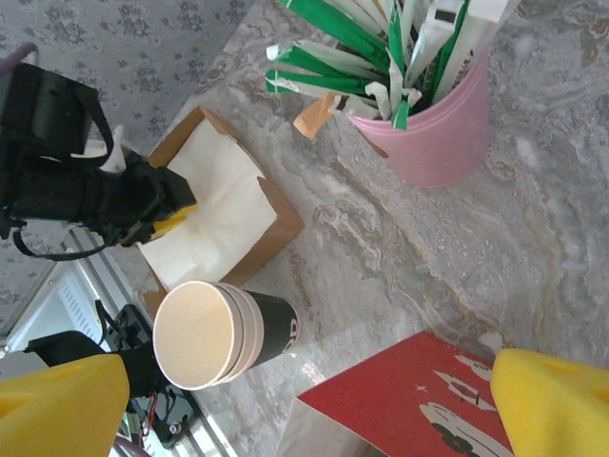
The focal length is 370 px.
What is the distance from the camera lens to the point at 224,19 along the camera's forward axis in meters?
0.600

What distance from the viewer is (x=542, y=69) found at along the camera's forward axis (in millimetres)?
353

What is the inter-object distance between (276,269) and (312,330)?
85mm

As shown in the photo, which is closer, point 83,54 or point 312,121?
point 312,121

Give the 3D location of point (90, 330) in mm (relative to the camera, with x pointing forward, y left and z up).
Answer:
(582, 339, -161)

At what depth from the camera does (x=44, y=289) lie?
25.85 inches

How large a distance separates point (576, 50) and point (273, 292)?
392 mm

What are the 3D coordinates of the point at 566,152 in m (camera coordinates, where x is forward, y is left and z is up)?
(0.332, -0.235, 0.069)

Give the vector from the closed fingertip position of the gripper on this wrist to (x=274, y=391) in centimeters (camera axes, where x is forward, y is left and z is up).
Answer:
(32.7, 3.7, -14.9)

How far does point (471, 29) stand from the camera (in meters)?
0.195

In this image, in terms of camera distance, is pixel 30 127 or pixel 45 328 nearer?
pixel 30 127

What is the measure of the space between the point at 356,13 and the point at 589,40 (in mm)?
243

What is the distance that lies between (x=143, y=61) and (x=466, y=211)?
1.661 ft

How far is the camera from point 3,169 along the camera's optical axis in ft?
0.920

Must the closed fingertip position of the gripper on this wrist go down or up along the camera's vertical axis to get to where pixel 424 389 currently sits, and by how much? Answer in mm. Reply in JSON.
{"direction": "down", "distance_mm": 47}

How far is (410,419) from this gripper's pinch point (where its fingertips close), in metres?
0.077

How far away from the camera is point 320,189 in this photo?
44.0 centimetres

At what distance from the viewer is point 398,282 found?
1.246ft

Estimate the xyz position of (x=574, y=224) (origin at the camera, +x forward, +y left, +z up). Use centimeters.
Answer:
(32.0, -23.3, 0.4)

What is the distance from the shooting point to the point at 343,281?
1.335 feet

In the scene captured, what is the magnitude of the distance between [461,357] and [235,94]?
1.441 ft

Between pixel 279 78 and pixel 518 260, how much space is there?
0.265 metres

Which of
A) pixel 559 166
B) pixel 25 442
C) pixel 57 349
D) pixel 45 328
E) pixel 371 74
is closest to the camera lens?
pixel 25 442

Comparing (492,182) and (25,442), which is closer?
(25,442)

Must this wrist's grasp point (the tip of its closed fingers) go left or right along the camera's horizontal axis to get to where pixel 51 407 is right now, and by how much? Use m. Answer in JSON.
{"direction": "left", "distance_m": 0.048}

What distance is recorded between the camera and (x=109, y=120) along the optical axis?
0.579m

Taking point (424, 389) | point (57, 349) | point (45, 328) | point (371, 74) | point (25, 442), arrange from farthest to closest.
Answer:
point (45, 328) → point (57, 349) → point (371, 74) → point (424, 389) → point (25, 442)
